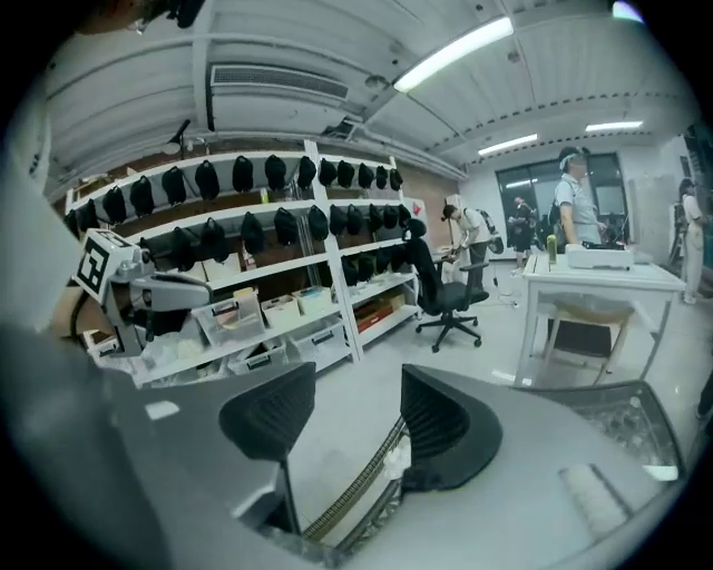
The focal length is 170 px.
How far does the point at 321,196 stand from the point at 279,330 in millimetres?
1051

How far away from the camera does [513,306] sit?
1.632 metres

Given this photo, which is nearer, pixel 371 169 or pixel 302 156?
pixel 302 156

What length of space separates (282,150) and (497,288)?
3.554 metres

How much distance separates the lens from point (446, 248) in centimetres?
270.0

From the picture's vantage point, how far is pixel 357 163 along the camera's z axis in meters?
1.362

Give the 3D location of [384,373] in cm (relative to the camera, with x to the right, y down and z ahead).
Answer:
(20.8, 72.5, 126.7)

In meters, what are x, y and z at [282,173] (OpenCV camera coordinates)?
(-0.522, -0.760, 0.958)

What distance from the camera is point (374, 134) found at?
5.775 ft

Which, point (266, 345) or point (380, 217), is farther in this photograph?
point (380, 217)

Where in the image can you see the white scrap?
(397, 467)

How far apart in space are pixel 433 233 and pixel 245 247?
3.360 meters

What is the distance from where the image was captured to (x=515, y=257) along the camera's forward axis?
3.393m

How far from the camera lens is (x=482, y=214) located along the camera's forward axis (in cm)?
212.1

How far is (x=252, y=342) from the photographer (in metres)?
0.971

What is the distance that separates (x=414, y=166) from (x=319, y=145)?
6.860ft

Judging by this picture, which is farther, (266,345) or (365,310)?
(365,310)

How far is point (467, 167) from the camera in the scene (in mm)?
3600
